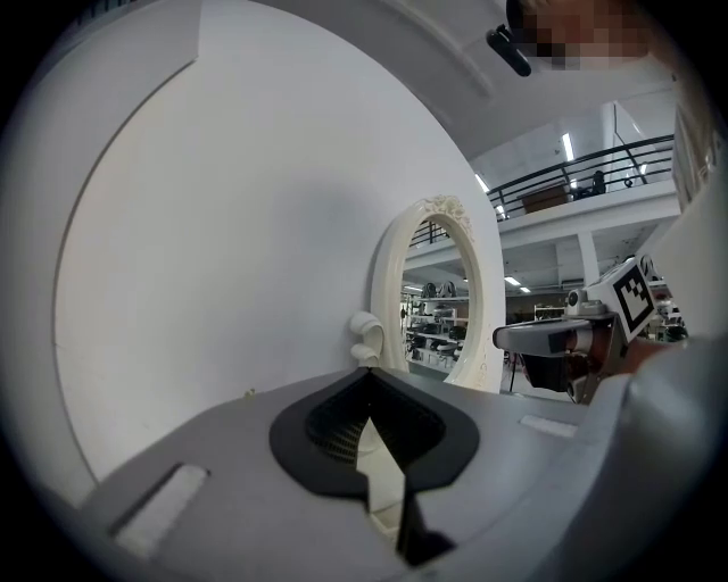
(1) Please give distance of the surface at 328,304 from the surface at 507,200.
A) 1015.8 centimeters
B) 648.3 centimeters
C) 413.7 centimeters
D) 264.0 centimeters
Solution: C)
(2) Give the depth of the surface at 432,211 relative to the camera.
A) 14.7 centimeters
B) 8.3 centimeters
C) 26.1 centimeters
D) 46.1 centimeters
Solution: D)
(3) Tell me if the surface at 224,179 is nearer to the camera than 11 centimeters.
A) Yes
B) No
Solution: B)
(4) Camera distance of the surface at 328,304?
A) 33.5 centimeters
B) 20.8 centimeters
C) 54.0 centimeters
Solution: A)
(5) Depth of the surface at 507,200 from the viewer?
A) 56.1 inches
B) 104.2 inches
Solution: B)
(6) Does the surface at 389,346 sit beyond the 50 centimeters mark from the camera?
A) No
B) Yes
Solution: A)
